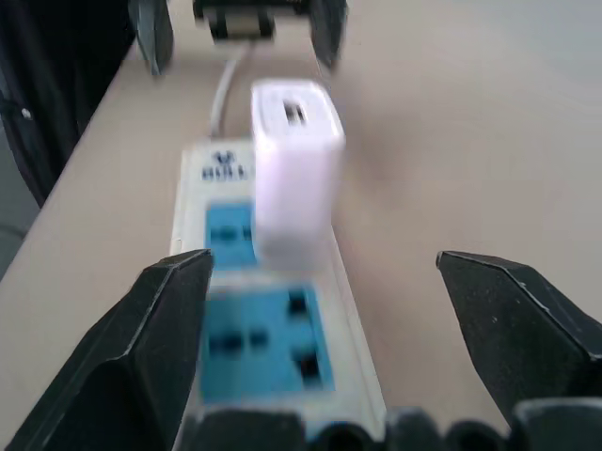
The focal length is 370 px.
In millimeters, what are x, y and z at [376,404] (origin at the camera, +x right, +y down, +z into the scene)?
(22, 50, 102)

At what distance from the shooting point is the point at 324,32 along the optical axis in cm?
16.2

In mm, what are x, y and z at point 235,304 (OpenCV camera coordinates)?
(-19, 25, 115)

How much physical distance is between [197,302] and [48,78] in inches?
29.36

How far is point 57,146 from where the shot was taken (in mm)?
718

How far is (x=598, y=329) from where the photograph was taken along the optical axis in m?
0.061

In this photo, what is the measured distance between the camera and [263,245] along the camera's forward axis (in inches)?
4.65

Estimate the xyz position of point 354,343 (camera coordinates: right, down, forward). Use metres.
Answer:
(0.017, 0.036, 0.111)

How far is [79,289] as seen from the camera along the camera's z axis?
14.4cm

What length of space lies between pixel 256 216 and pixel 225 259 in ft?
0.079

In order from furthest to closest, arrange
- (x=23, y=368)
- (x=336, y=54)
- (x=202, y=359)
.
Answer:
1. (x=336, y=54)
2. (x=23, y=368)
3. (x=202, y=359)

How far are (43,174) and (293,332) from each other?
2.630ft

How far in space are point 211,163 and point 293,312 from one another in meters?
0.083

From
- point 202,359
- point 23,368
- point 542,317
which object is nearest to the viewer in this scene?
point 542,317

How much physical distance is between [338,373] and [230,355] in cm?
3.1

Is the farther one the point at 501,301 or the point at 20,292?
the point at 20,292

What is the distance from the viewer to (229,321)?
0.112 meters

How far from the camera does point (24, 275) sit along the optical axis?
5.79 inches

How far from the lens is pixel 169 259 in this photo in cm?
9.3

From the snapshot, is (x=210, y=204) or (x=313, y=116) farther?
(x=210, y=204)

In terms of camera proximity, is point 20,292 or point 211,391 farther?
point 20,292

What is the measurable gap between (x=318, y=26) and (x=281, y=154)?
10.3cm

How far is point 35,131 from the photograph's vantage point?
66.9cm
